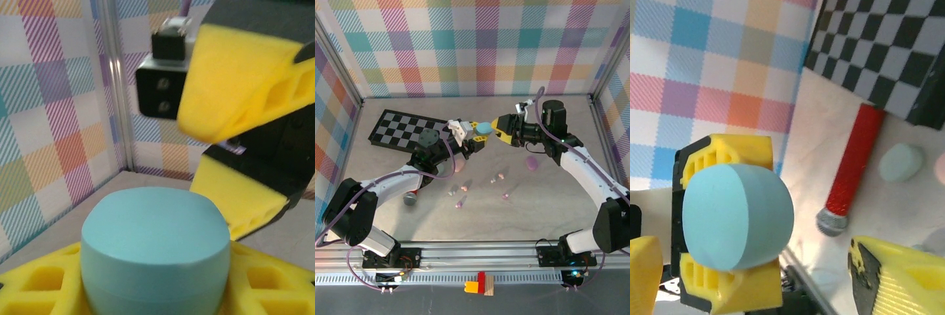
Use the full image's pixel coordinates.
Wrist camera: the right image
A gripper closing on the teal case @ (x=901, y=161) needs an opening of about 0.062 meters.
